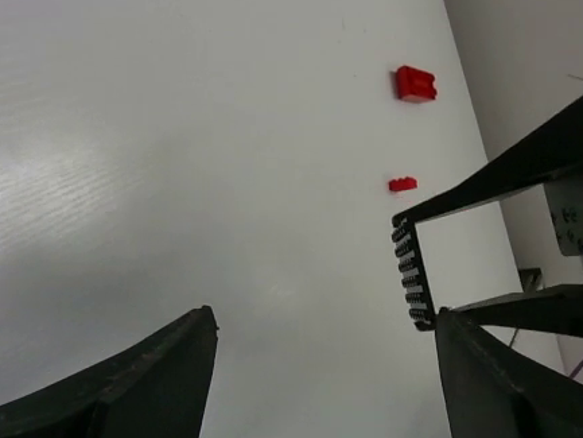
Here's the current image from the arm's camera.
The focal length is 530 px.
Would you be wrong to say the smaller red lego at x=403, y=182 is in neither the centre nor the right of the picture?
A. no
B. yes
B. yes
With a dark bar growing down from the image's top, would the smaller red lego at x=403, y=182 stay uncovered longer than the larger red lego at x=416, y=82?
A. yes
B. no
A. yes
